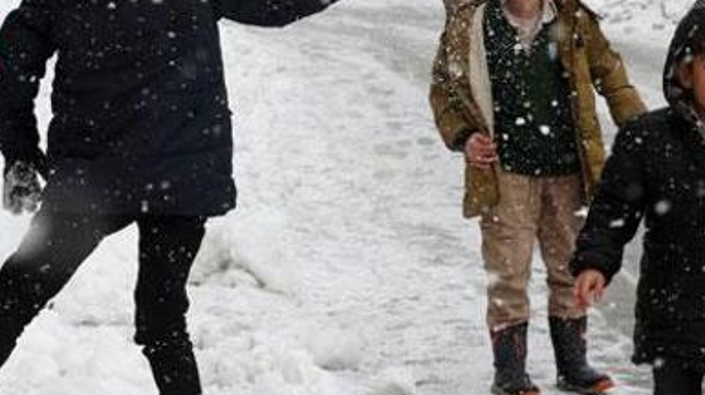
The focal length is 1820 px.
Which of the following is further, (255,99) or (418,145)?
(255,99)

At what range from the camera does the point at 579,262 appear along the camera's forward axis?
4.24m

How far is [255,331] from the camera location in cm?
634

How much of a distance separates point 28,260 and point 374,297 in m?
3.10

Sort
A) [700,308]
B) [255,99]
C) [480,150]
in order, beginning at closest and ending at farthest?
[700,308], [480,150], [255,99]

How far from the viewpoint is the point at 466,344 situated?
6617mm

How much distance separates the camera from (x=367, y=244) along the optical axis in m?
8.39

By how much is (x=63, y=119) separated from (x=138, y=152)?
23 cm

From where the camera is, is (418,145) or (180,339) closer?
(180,339)

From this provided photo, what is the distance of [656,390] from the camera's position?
427 centimetres

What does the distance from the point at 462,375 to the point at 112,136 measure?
2.23 meters

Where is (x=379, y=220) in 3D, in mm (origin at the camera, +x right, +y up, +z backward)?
(134, -112, -8956)

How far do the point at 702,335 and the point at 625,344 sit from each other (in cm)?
253

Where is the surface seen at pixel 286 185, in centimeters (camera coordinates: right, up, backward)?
(-35, 6, -972)

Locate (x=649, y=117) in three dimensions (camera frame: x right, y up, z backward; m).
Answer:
(0.69, 0.19, -4.27)

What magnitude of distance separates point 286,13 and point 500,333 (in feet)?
6.28

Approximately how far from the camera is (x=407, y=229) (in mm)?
8751

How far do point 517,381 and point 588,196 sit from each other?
0.63 meters

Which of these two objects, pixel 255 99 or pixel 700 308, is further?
pixel 255 99

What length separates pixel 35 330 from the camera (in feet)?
20.1

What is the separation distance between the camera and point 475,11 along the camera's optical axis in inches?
231

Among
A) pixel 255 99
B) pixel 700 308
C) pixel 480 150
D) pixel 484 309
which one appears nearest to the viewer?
pixel 700 308

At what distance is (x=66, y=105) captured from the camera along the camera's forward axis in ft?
14.4
